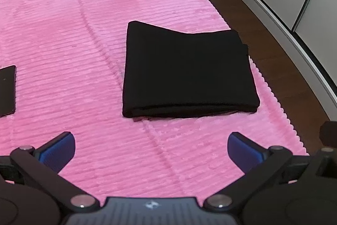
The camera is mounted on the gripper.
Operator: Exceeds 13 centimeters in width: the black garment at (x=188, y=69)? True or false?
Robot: true
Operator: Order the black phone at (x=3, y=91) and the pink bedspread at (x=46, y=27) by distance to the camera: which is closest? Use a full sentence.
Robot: Looking at the black phone at (x=3, y=91) and the pink bedspread at (x=46, y=27), what sits nearer the lens is the black phone.
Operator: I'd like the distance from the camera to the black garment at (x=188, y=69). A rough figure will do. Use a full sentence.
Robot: From where the picture was taken, the black garment at (x=188, y=69) is about 58 centimeters away.
